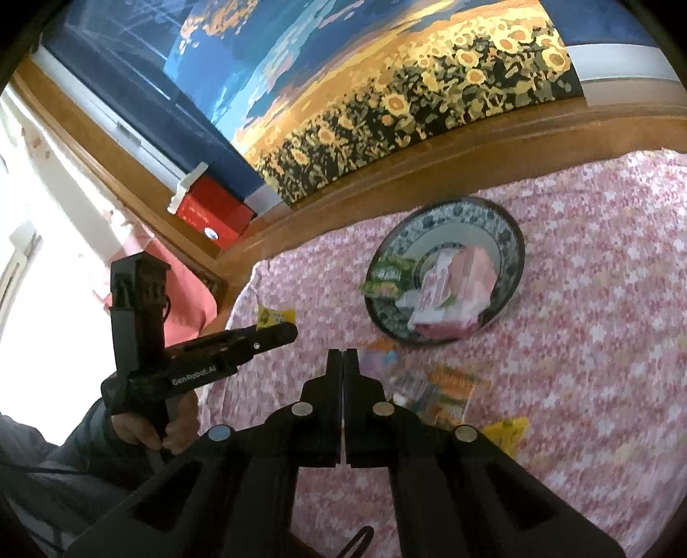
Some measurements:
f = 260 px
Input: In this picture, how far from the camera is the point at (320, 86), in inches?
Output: Around 10 in.
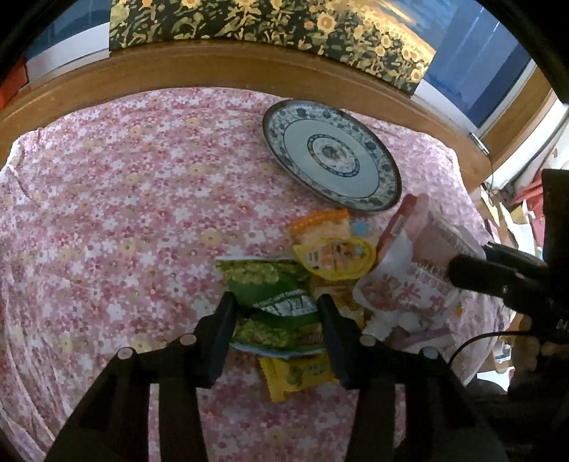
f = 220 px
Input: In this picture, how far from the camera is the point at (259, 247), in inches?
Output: Around 6 in.
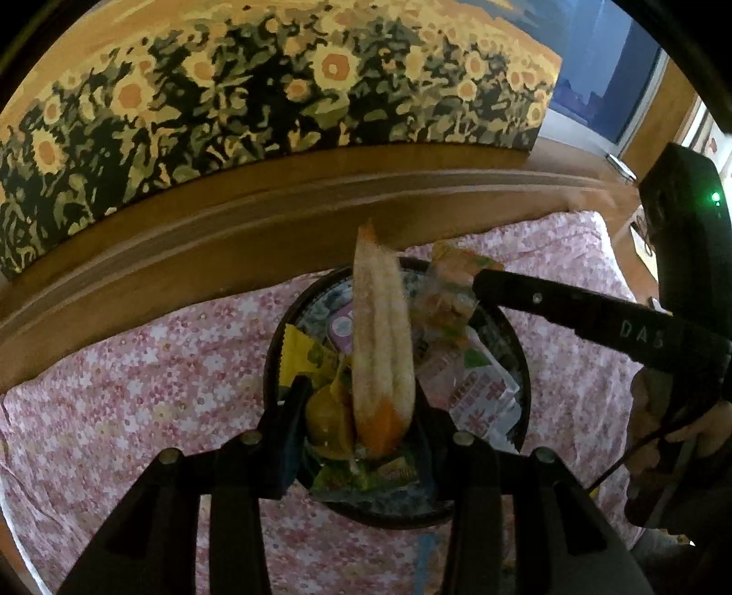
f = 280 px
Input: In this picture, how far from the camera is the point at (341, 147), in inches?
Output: Around 6 in.
